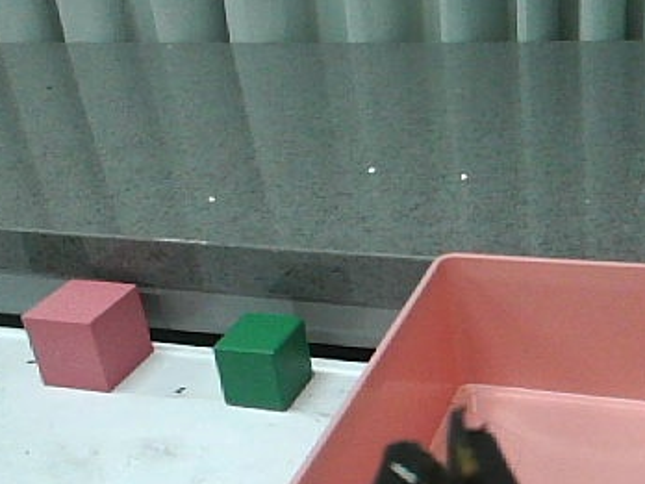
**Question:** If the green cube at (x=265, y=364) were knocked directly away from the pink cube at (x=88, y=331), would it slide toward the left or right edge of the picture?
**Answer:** Right

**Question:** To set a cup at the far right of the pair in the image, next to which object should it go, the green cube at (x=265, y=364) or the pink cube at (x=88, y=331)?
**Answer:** The green cube

